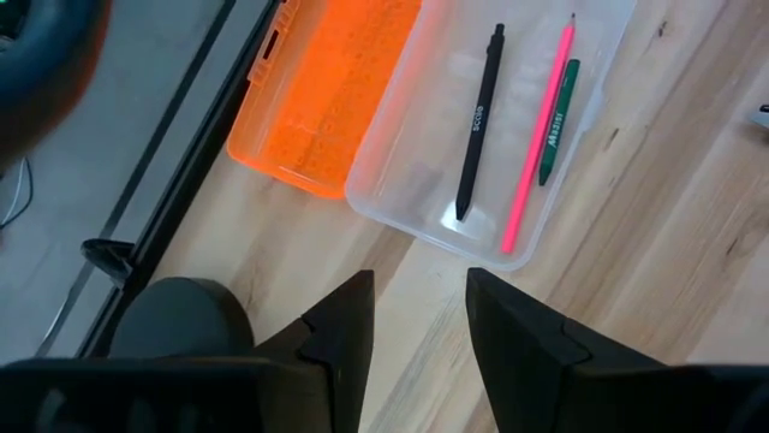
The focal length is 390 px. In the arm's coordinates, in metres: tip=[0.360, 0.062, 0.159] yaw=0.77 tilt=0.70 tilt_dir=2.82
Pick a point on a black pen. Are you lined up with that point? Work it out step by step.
Black pen: pixel (480, 120)
Where the gripper would land if lowered vertically: (492, 308)
Gap right in the picture ≈ 0.002 m
Gap up in the picture ≈ 0.129 m
Picture right, in the arm's axes = (cos(yaw), sin(yaw)) = (cos(0.77), sin(0.77)) = (0.718, 0.696)
Picture up, in the arm's axes = (-sin(yaw), cos(yaw)) = (-0.696, 0.718)
Move = gap right × picture right + gap up × picture up = 0.002 × (0.718, 0.696) + 0.129 × (-0.696, 0.718) = (-0.088, 0.094) m
Target = tip + move = (0.360, 0.062) + (-0.088, 0.094) = (0.272, 0.156) m
Distance to move = √((-0.088)² + 0.094²) = 0.129 m
Lined up (within 0.02 m)? 0.129 ≥ 0.02, so no
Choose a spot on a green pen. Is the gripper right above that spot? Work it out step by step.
Green pen: pixel (559, 120)
Where the gripper would land if lowered vertically: (492, 308)
Gap right in the picture ≈ 0.053 m
Gap up in the picture ≈ 0.120 m
Picture right, in the arm's axes = (cos(yaw), sin(yaw)) = (cos(0.77), sin(0.77)) = (0.718, 0.696)
Picture up, in the arm's axes = (-sin(yaw), cos(yaw)) = (-0.696, 0.718)
Move = gap right × picture right + gap up × picture up = 0.053 × (0.718, 0.696) + 0.120 × (-0.696, 0.718) = (-0.045, 0.123) m
Target = tip + move = (0.360, 0.062) + (-0.045, 0.123) = (0.315, 0.185) m
Distance to move = √((-0.045)² + 0.123²) = 0.131 m
Lined up (within 0.02 m)? 0.131 ≥ 0.02, so no
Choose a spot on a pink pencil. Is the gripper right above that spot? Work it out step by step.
Pink pencil: pixel (537, 138)
Where the gripper would land if lowered vertically: (492, 308)
Gap right in the picture ≈ 0.039 m
Gap up in the picture ≈ 0.110 m
Picture right, in the arm's axes = (cos(yaw), sin(yaw)) = (cos(0.77), sin(0.77)) = (0.718, 0.696)
Picture up, in the arm's axes = (-sin(yaw), cos(yaw)) = (-0.696, 0.718)
Move = gap right × picture right + gap up × picture up = 0.039 × (0.718, 0.696) + 0.110 × (-0.696, 0.718) = (-0.049, 0.106) m
Target = tip + move = (0.360, 0.062) + (-0.049, 0.106) = (0.311, 0.168) m
Distance to move = √((-0.049)² + 0.106²) = 0.117 m
Lined up (within 0.02 m)? 0.117 ≥ 0.02, so no
